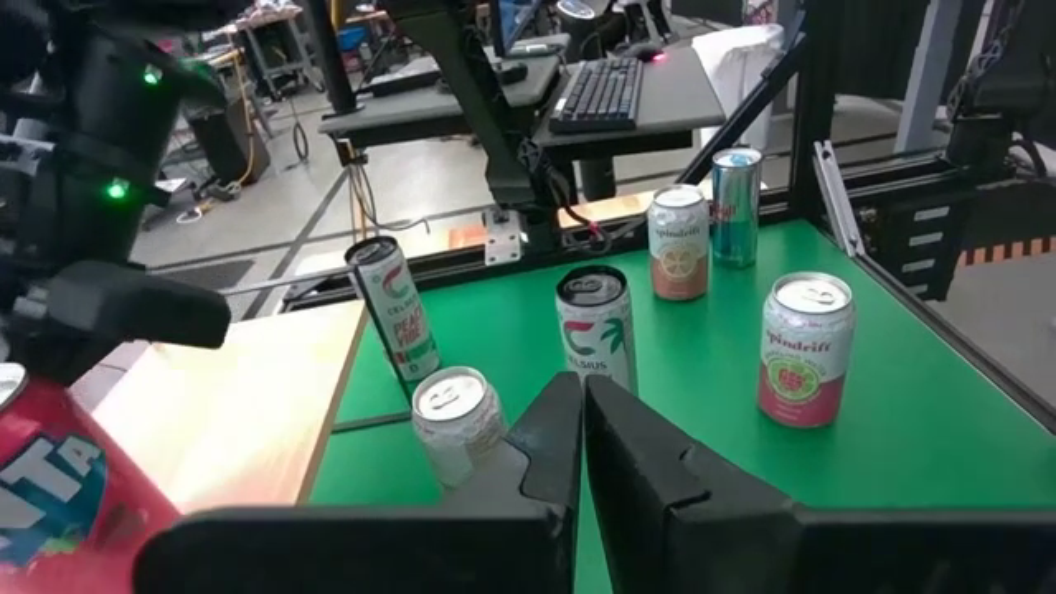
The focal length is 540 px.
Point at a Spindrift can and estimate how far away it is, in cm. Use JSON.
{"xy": [806, 348], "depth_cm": 39.7}
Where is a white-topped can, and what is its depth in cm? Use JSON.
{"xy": [452, 419], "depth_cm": 36.6}
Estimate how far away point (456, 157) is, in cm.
363.1
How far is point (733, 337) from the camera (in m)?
0.56
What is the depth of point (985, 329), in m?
1.62
